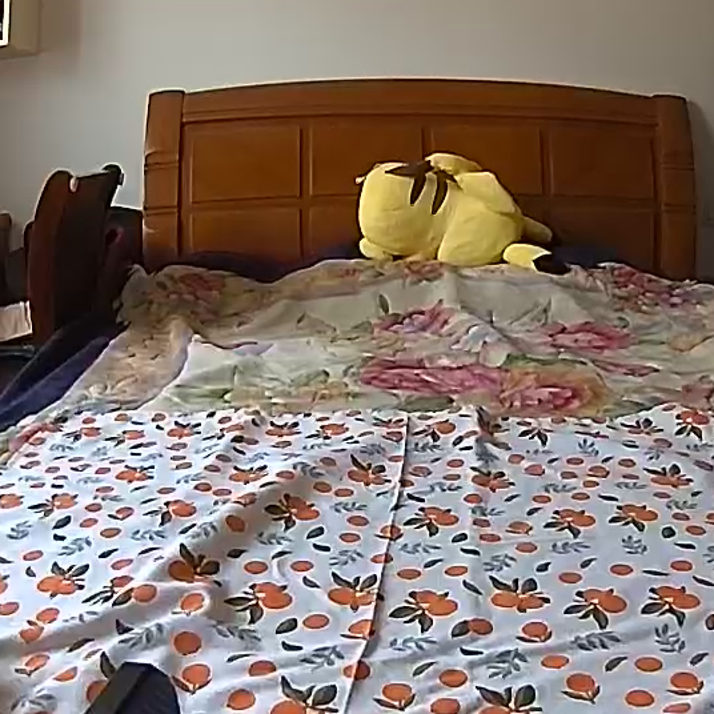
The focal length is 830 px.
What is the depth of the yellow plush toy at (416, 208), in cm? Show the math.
Physical size: about 35.7 cm
Endpoints: (360, 207), (519, 211)
Size in the image = sqrt((519 - 360)^2 + (211 - 207)^2) = 159 px
Depth = focal length * physical size / size in the image = 830 * 35.7 / 159 = 186.4 cm
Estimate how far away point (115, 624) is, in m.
0.562
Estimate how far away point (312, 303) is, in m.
1.606
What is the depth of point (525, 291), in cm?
165.0
